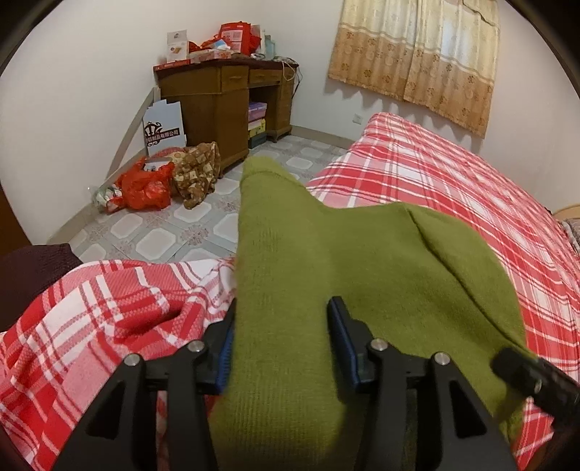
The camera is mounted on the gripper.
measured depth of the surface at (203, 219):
106.3 cm.
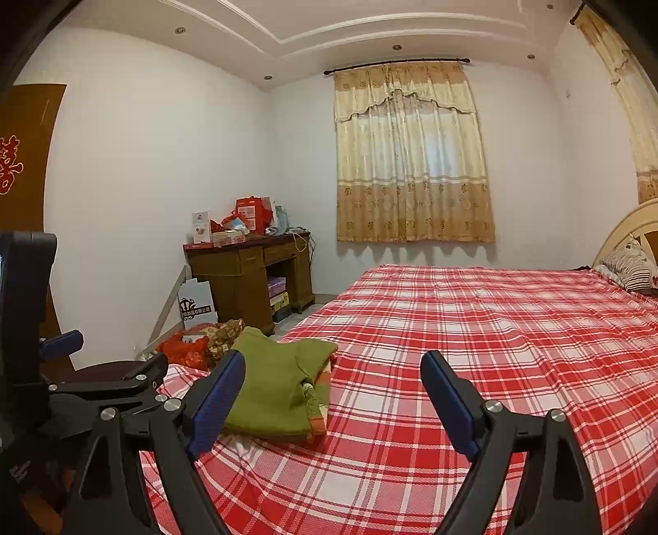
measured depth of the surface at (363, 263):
245.0 cm.
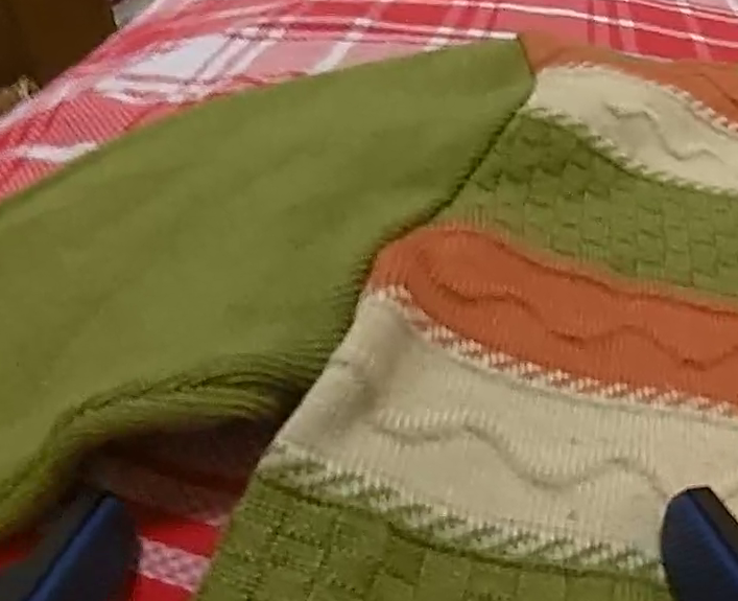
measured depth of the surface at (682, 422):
11.2 cm.
